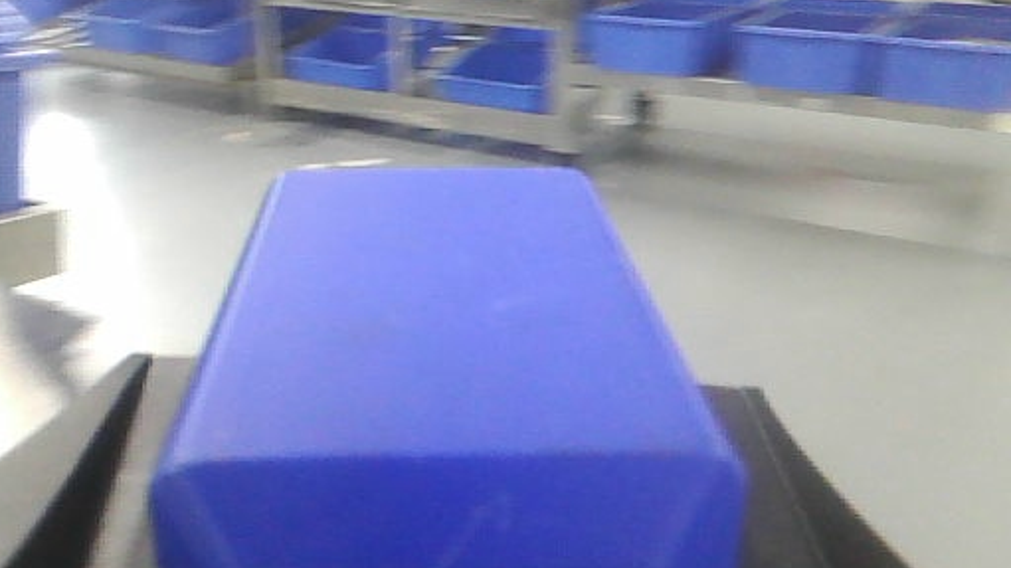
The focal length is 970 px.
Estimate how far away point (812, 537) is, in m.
0.089
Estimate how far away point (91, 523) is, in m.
0.093
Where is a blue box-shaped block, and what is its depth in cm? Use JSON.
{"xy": [406, 499], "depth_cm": 7.5}
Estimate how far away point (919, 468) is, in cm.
179.2
